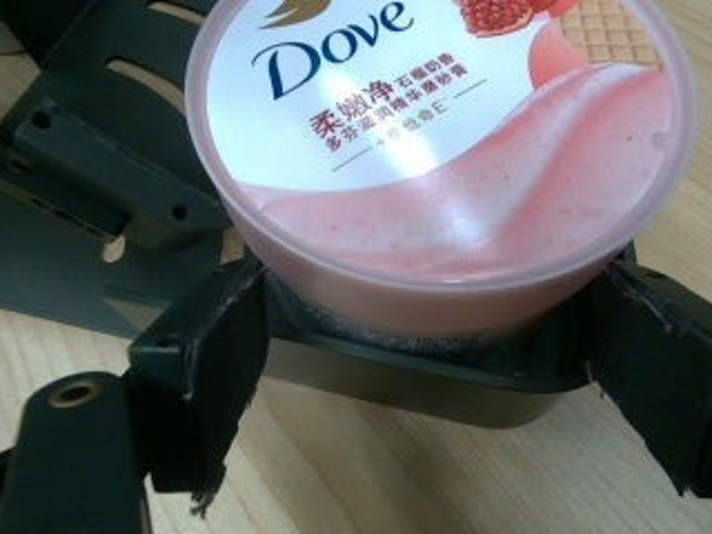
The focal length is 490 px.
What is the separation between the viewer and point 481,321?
0.07 metres

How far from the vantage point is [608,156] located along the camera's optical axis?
0.08 m

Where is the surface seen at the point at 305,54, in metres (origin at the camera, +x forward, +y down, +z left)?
(0.097, -0.043, 0.010)

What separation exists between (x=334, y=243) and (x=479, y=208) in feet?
0.08

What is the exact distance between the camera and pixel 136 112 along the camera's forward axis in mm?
195

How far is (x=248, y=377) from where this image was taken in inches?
3.38

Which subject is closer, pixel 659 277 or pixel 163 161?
pixel 659 277

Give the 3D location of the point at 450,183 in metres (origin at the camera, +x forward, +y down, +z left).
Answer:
(0.083, -0.014, -0.016)

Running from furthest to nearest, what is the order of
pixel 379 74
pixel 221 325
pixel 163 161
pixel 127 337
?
1. pixel 163 161
2. pixel 127 337
3. pixel 379 74
4. pixel 221 325

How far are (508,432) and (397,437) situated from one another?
0.103 feet

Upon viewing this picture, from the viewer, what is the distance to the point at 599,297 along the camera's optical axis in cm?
8.7

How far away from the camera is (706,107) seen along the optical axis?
18.8 centimetres

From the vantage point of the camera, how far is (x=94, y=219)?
9.6 cm

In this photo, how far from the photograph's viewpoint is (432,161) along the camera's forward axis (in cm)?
8.5

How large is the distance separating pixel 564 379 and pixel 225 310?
6.1cm

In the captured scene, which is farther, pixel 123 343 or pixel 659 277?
pixel 123 343

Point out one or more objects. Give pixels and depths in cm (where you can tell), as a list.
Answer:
- jar [432, 134]: 8.8 cm
- shallow black holder [421, 386]

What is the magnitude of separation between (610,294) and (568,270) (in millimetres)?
16
